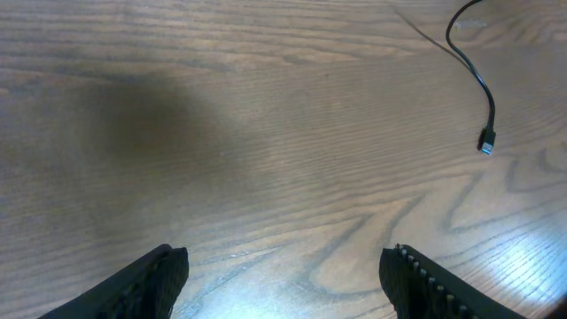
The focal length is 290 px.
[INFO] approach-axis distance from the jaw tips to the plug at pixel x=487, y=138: 0.303 metres
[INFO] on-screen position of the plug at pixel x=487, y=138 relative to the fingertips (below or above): above
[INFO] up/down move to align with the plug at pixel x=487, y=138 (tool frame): down by 0.077 metres
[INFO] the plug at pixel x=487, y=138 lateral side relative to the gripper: right
